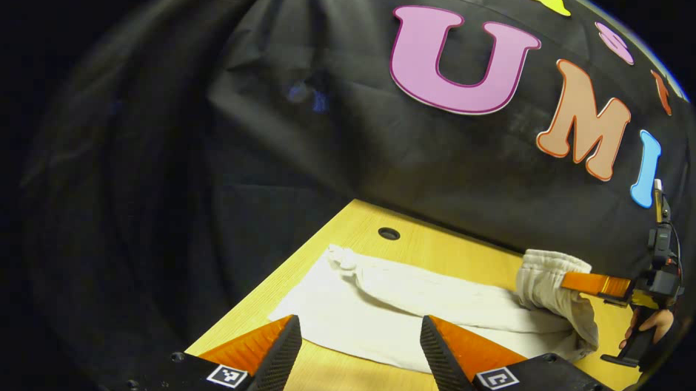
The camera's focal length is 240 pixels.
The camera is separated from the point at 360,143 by 56.2 centimetres.
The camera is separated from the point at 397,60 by 42.6 centimetres.
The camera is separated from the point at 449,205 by 56.2 centimetres.
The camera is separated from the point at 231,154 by 56.8 centimetres.
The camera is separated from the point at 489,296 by 34.8 centimetres.
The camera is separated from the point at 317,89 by 50.4 centimetres.
